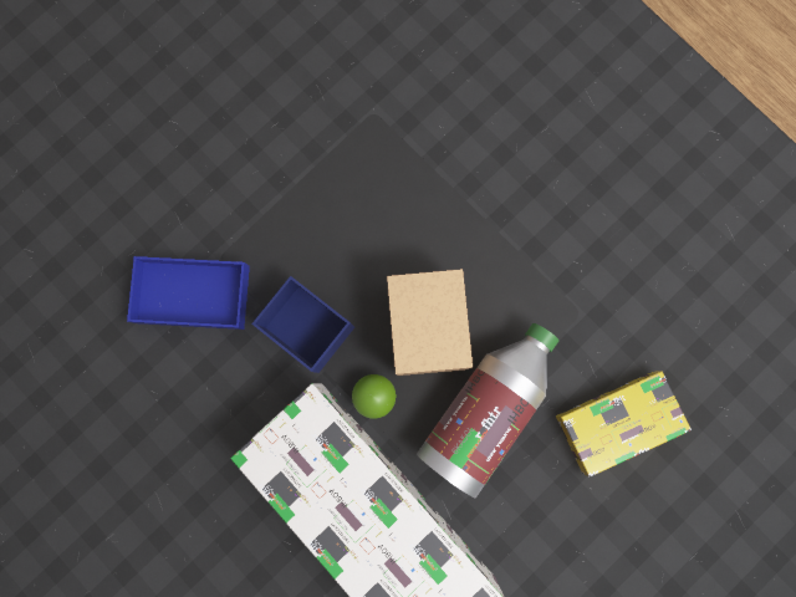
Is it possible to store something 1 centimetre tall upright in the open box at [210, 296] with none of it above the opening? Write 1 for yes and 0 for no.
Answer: 1
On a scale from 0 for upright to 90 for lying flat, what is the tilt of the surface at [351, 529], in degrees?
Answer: 90
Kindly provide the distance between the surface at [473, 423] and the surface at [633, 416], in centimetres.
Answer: 16
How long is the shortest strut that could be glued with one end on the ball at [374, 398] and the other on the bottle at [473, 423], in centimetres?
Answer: 4
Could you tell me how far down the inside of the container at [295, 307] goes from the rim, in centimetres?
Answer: 5
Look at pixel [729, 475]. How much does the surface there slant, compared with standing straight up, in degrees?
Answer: 90
